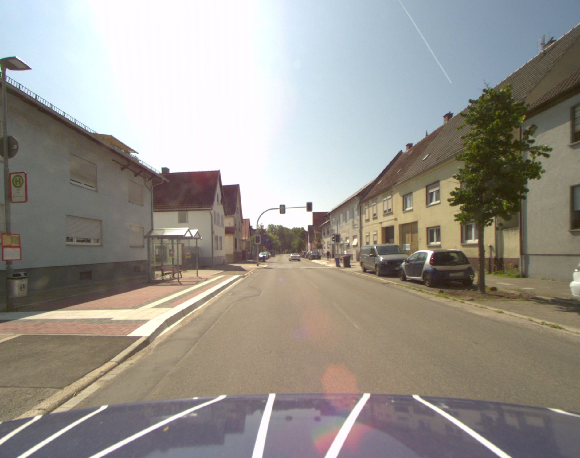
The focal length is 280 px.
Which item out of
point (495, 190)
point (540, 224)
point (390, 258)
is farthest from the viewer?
point (390, 258)

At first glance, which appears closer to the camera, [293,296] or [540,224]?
[293,296]

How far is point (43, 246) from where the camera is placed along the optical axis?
33.4ft

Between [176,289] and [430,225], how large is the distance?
17.3 metres

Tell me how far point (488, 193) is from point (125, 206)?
674 inches

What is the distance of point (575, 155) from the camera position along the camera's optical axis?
11.2m

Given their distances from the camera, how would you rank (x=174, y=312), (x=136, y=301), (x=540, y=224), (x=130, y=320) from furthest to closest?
1. (x=540, y=224)
2. (x=136, y=301)
3. (x=174, y=312)
4. (x=130, y=320)

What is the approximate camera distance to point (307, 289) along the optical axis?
12.1m

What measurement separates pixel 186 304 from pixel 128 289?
5268 mm

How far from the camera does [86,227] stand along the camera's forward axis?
41.7 feet

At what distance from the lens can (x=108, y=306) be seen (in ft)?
25.4

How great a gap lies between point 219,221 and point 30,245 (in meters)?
22.0

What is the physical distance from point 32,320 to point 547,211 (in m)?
17.7

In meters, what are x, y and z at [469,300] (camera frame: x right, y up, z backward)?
(5.58, -2.29, -8.95)

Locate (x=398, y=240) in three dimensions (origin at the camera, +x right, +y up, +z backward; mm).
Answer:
(9495, -1121, -25369)

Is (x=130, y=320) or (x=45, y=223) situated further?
(x=45, y=223)

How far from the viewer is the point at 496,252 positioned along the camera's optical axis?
47.5 ft

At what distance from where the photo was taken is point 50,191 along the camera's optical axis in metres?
10.8

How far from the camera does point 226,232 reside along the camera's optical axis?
4097 centimetres

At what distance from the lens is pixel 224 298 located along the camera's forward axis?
1015 centimetres

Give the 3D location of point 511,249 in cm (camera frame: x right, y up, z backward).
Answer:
(1028, -102, -1371)

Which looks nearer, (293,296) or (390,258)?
(293,296)

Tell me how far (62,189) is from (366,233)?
28941mm
